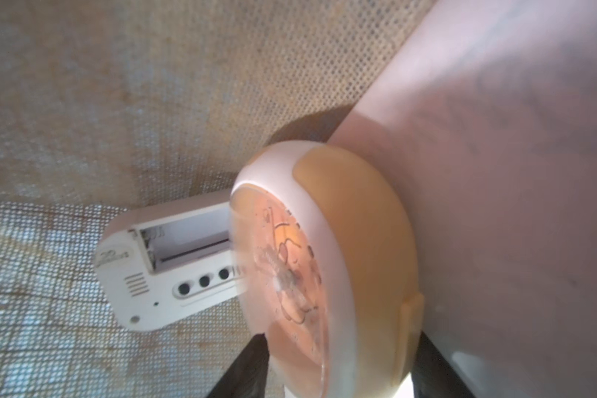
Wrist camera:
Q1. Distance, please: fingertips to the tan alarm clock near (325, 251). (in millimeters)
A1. Approx. 49 mm.

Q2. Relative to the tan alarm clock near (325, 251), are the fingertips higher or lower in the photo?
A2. Lower.

